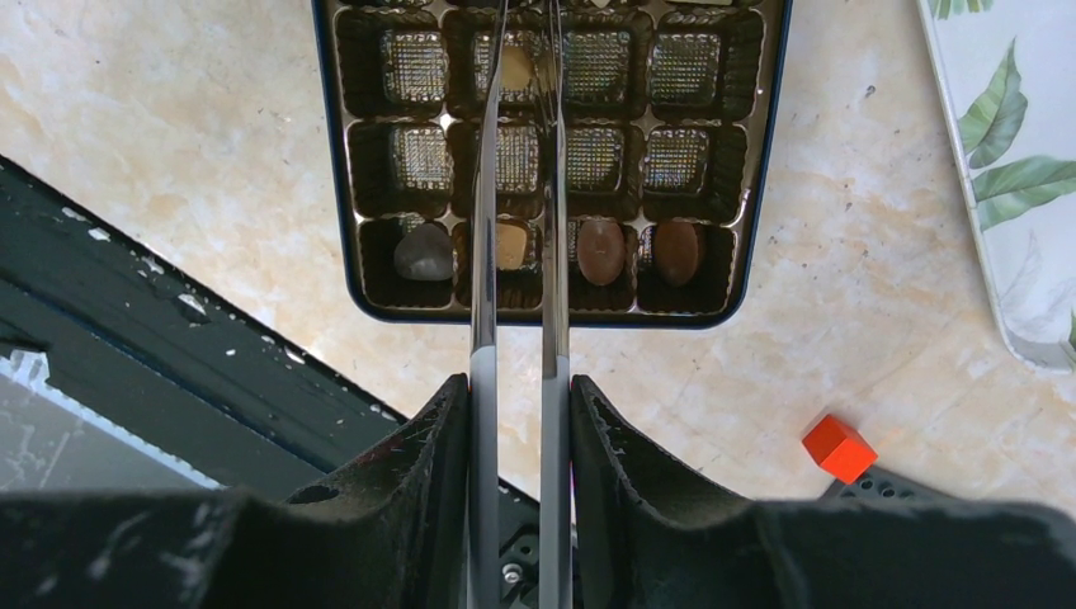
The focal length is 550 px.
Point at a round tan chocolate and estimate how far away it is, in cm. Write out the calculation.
Position in the image: (599, 240)
Opposite edges: (600, 221), (600, 286)
Size in the image = 286 − 221 = 65 px
Physical size ≈ 3.2 cm
Depth = focal length × physical size / size in the image = 550 × 3.2 / 65 = 27.1 cm
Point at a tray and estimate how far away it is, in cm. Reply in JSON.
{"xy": [670, 64], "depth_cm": 23.6}
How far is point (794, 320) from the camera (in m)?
0.314
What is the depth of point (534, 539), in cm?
37.3
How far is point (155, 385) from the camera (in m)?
0.341
